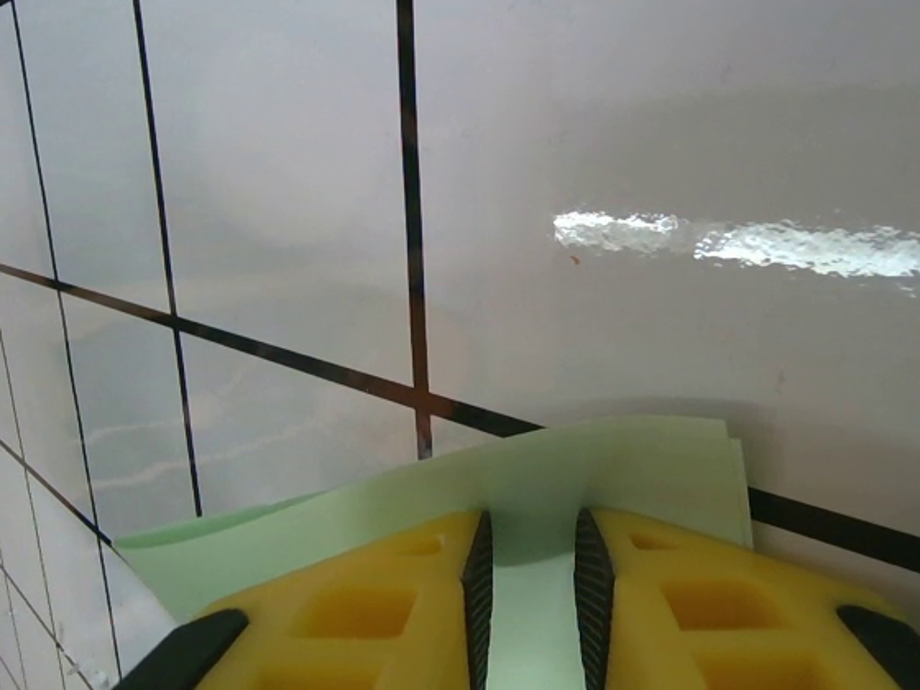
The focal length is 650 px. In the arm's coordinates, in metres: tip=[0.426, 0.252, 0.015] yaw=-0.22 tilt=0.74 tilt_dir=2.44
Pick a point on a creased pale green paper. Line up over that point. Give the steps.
Creased pale green paper: at (674, 469)
Where the gripper would land: (560, 528)
Error right in the image ~ 0.018 m
Error up in the image ~ 0.014 m
Image right, in the arm's axes = (cos(yaw), sin(yaw)) = (cos(-0.22), sin(-0.22)) = (0.976, -0.218)
Image up, in the arm's axes = (-sin(yaw), cos(yaw)) = (0.218, 0.976)
Move = error right * image right + error up * image up = 0.018 * (0.976, -0.218) + 0.014 * (0.218, 0.976) = (0.021, 0.010) m
Target = tip + move = (0.426, 0.252) + (0.021, 0.010) = (0.447, 0.262) m
Distance to move = sqrt(0.021**2 + 0.010**2) = 0.023 m
Already lined up (within 0.02 m)? 0.023 >= 0.02, so no
